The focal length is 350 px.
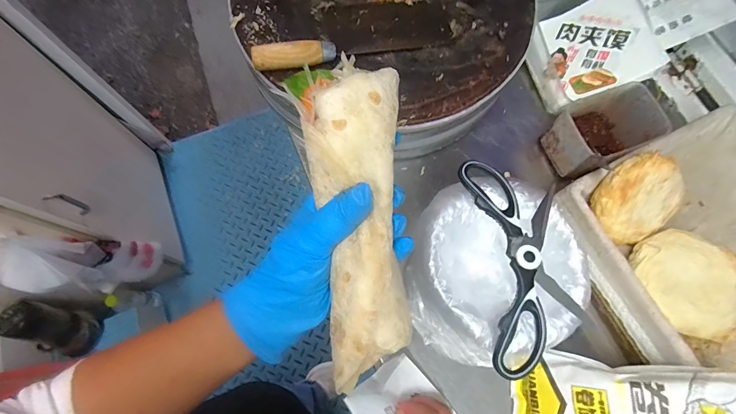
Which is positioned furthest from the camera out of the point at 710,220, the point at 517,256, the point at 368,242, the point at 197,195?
the point at 197,195

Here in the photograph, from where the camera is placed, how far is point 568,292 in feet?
1.165

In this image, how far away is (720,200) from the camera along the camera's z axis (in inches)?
18.15

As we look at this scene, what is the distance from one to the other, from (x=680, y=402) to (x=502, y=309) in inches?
6.55

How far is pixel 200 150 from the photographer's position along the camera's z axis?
135.0cm

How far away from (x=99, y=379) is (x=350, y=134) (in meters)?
0.251

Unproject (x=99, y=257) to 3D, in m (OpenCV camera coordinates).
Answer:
(-0.582, 0.110, 0.738)

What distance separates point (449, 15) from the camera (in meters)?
0.445

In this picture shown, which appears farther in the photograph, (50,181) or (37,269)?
(50,181)

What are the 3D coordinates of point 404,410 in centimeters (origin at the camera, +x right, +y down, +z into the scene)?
(3.7, 21.0, 36.2)

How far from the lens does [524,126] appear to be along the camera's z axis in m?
0.508

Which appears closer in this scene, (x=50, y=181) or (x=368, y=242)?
(x=368, y=242)

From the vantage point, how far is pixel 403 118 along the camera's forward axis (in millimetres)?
401

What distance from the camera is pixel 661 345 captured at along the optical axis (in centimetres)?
37.1

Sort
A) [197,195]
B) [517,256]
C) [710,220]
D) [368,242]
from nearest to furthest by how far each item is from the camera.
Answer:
[368,242]
[517,256]
[710,220]
[197,195]

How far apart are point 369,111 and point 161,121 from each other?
1.904m

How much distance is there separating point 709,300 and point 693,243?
6.2cm

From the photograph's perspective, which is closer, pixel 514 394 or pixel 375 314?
pixel 375 314

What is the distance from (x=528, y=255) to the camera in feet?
1.163

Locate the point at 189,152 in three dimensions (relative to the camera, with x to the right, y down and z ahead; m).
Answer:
(-0.691, -0.208, 1.329)

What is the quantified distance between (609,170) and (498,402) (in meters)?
0.290

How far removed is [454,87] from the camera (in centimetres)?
41.6

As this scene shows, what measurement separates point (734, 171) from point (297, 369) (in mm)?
1111
